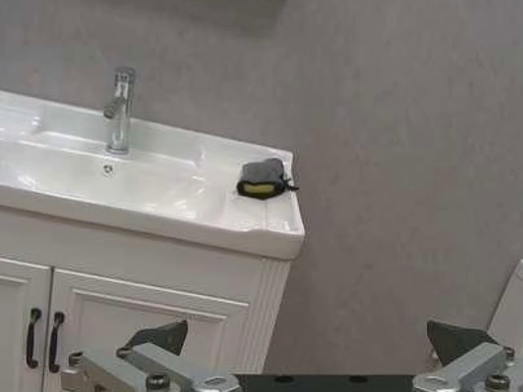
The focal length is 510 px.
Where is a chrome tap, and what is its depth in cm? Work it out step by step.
Location: (118, 108)
Edges: (114, 153), (122, 67)
Size in pixels = sqrt((122 - 114)**2 + (153 - 67)**2) = 86 px
Actual size ~ 19.3 cm
Depth = focal length * actual size / size in pixels = 510 * 19.3 / 86 = 114.5 cm
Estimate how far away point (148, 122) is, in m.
1.187
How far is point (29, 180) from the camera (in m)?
1.050
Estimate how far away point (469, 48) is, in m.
1.172
